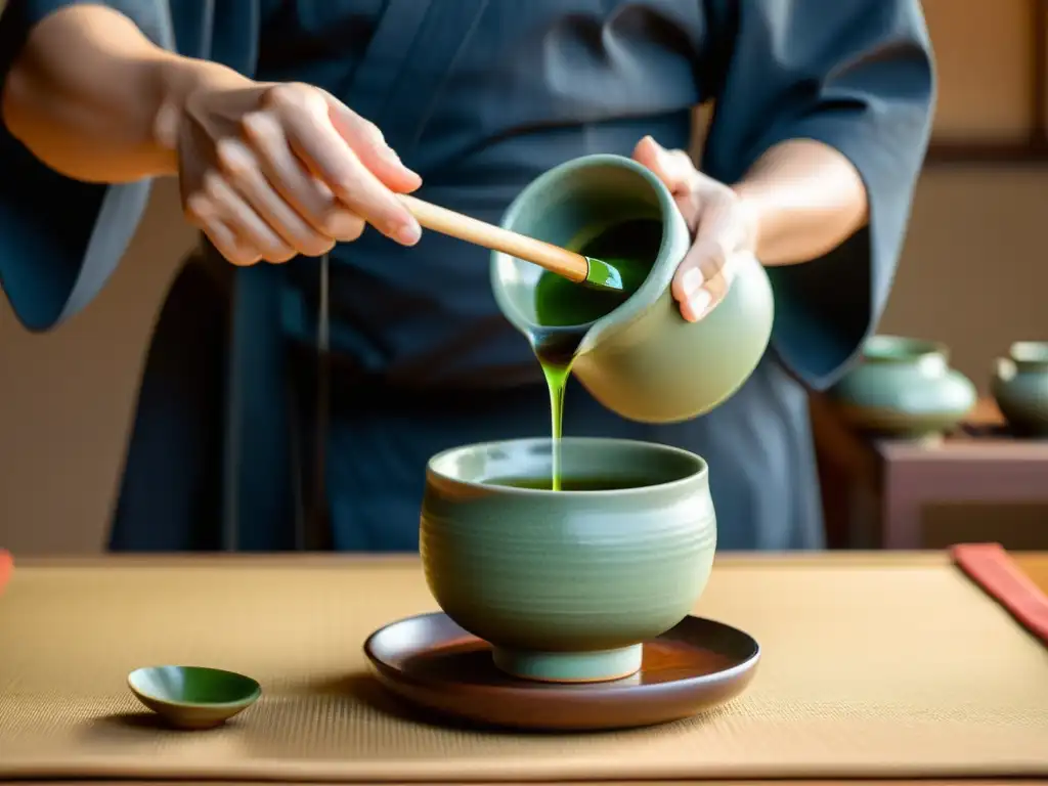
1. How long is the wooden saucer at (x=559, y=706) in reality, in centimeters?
~15.2 cm
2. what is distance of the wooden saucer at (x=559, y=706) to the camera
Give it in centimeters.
~97.0 cm
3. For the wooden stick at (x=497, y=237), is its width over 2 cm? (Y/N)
N
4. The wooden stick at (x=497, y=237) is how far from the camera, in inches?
~40.4 in
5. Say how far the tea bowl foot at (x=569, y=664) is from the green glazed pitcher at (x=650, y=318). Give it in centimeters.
~17.0 cm
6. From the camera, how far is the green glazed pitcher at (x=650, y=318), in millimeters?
~1097 mm
